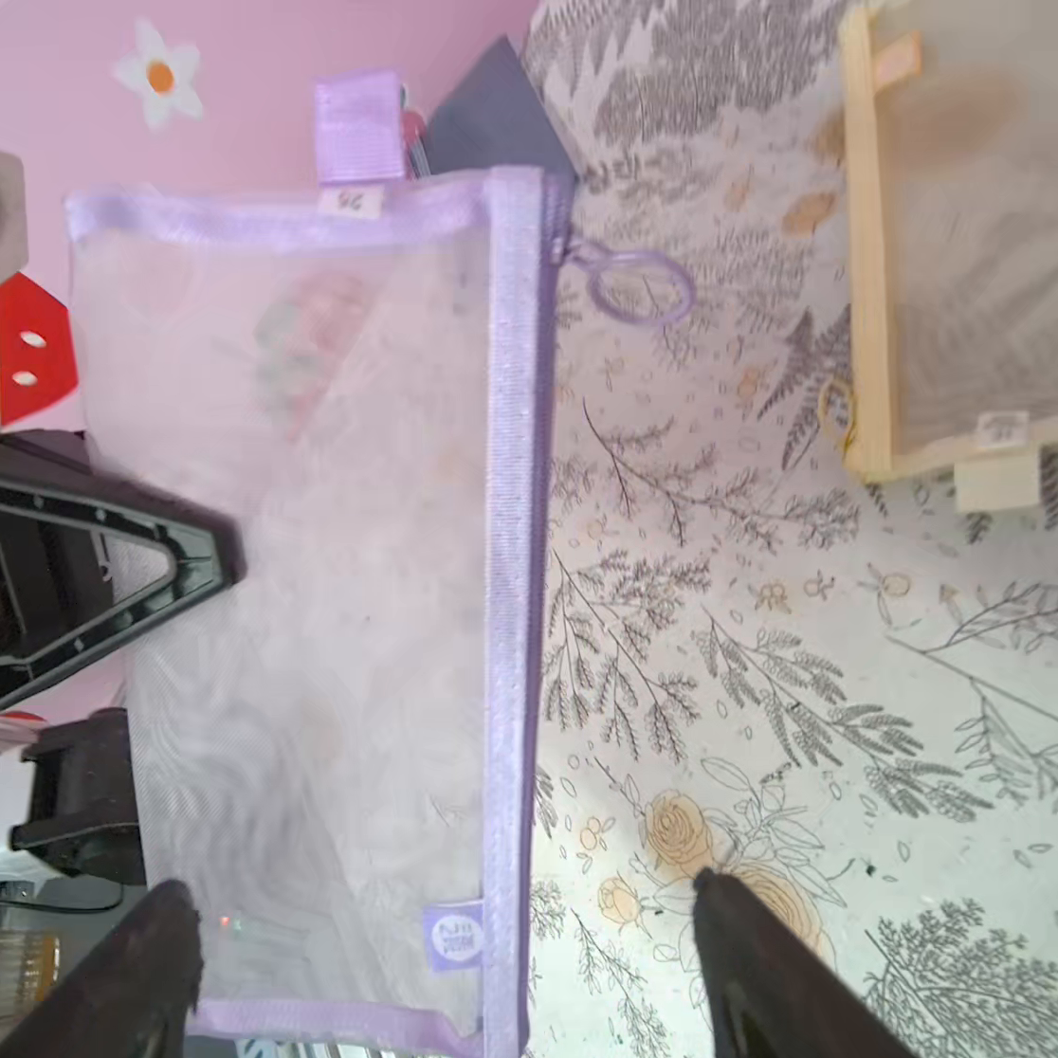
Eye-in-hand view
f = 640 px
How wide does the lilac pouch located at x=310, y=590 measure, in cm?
9.2 cm.
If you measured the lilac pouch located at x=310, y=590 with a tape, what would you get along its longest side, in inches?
7.0 in.
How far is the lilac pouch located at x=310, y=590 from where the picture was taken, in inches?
5.6 in.
